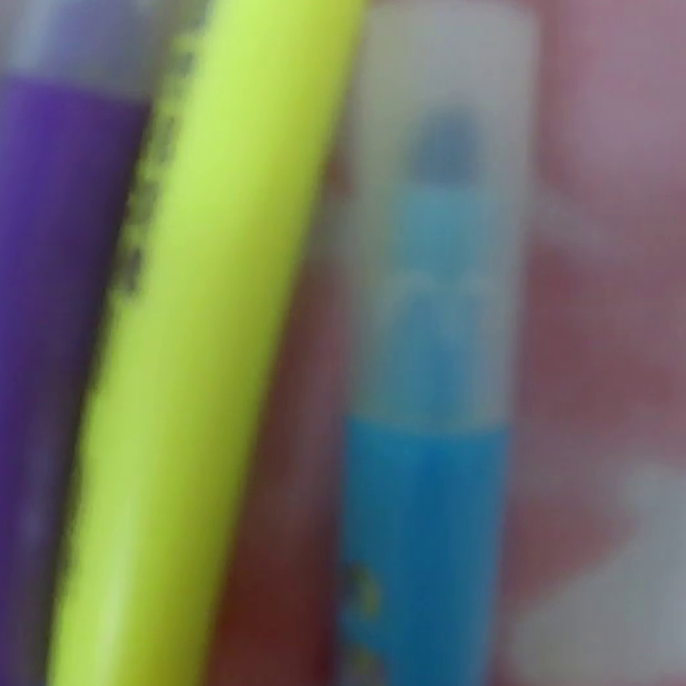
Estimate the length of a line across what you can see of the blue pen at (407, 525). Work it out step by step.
True span ≈ 1.4 cm
Edge pixels: (340, 522), (501, 530)
Span in pixels = √((501 - 340)² + (530 - 522)²) = 161 px
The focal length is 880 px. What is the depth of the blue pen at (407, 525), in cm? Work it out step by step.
Distance = focal length × true span / span in pixels = 880 × 1.4 / 161 = 7.7 cm
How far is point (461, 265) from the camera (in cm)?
7.0
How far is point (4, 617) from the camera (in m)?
0.075
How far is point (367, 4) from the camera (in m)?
0.076
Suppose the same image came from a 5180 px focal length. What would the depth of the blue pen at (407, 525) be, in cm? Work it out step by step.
Distance = focal length × true span / span in pixels = 5180 × 1.4 / 161 = 45.0 cm
